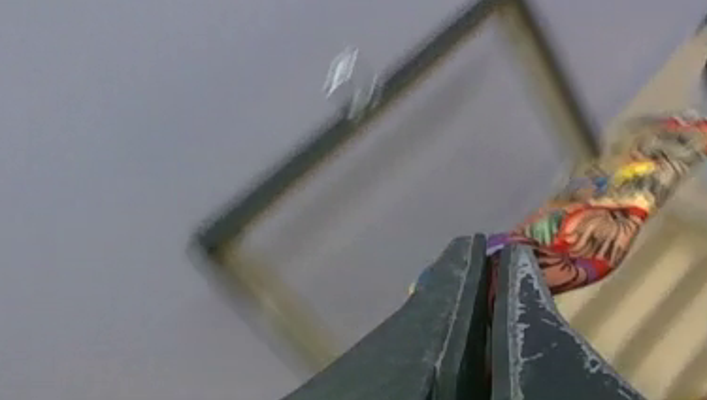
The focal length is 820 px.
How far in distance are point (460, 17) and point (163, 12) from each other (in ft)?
0.771

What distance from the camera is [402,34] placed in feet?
2.408

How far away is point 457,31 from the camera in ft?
2.248

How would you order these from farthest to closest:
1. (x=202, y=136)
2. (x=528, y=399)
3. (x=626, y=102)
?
(x=626, y=102) > (x=202, y=136) > (x=528, y=399)

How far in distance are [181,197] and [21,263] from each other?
0.117m

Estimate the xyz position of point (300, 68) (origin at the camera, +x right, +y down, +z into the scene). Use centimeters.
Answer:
(-4.1, -11.0, 69.7)

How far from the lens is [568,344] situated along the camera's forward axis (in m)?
0.093

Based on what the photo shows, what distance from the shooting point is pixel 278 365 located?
31.67 inches

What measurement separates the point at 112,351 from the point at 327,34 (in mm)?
305

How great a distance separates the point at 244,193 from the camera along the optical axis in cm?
64.6

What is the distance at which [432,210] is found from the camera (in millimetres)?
769

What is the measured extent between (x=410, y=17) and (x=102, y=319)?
35.0cm

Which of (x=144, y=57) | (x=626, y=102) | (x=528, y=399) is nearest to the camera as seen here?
(x=528, y=399)

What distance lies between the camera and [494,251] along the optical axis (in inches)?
5.21

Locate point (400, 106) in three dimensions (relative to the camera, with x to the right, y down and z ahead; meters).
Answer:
(0.042, -0.080, 0.701)

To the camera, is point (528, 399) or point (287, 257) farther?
point (287, 257)

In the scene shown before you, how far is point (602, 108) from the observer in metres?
0.908

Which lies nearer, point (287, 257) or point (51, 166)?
point (51, 166)

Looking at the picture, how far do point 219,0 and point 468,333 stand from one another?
57.4cm

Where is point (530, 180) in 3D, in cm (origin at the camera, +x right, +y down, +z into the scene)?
(18.1, -1.9, 81.7)

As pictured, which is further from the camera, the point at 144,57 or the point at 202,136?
the point at 202,136

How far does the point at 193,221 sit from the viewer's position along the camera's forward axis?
704mm
